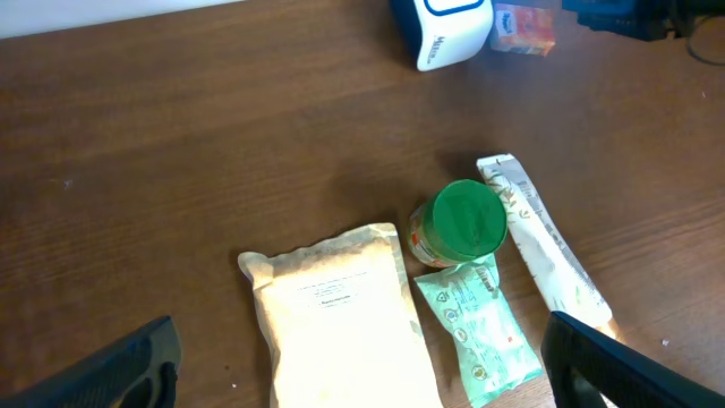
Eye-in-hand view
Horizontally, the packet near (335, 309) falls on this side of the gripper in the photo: left
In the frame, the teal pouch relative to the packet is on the right.
